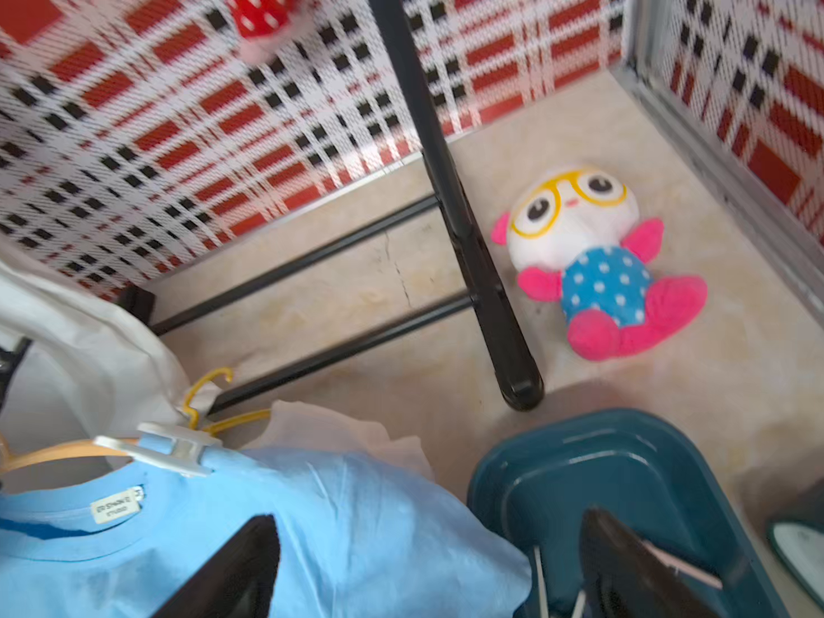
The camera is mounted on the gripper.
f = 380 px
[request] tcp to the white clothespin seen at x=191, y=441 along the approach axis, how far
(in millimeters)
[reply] 115 millimeters
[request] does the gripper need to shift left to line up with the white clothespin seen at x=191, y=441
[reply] Yes
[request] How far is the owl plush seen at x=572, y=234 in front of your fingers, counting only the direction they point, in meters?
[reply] 0.283 meters
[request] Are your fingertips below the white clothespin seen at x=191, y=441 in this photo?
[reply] Yes
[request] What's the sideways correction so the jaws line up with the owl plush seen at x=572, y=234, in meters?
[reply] 0.132 meters to the right
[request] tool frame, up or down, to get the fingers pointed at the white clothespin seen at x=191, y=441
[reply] Down
